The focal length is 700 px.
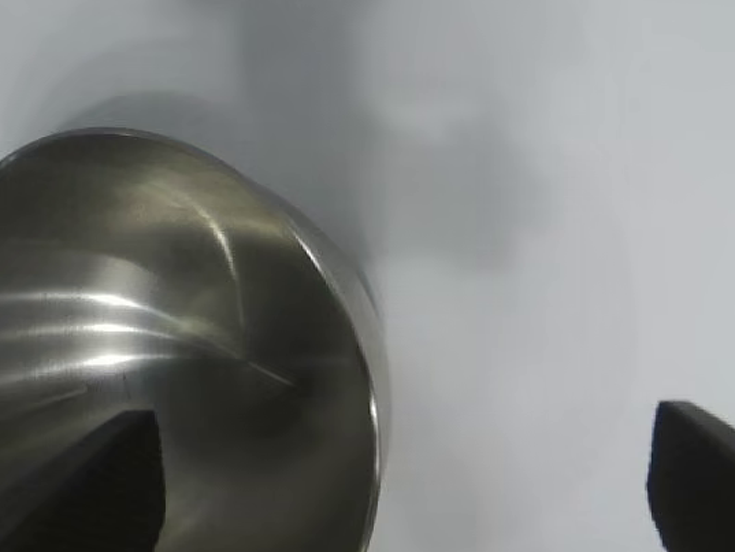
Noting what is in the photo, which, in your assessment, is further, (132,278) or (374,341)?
(132,278)

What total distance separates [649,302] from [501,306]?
0.192 feet

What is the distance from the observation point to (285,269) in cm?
31.6

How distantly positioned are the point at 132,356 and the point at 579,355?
20.2cm

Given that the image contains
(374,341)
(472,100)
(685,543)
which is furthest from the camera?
(472,100)

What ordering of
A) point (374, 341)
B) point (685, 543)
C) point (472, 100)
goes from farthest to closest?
point (472, 100)
point (374, 341)
point (685, 543)

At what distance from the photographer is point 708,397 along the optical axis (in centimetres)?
27.3

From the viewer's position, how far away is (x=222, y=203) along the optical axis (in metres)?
0.304

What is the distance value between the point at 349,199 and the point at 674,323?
14.6 centimetres

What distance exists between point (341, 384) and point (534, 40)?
16.7 centimetres

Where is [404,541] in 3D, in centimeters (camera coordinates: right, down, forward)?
(1.7, 11.8, 31.3)

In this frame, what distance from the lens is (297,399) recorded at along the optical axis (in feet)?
1.045

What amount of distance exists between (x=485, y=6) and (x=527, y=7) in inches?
0.70

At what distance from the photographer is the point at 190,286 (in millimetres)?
327

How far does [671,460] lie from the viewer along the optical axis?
0.112m

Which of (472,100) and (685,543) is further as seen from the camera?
(472,100)

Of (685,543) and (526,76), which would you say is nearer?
(685,543)

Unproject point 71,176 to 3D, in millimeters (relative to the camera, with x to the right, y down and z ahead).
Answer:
(-105, -36, 257)

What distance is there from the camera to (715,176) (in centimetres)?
27.0

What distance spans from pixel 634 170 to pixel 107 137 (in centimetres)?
19.6

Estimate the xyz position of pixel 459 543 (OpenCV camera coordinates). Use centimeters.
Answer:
(4.0, 11.6, 30.5)

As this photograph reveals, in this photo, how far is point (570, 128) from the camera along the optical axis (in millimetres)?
286

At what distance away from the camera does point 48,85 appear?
36.3cm
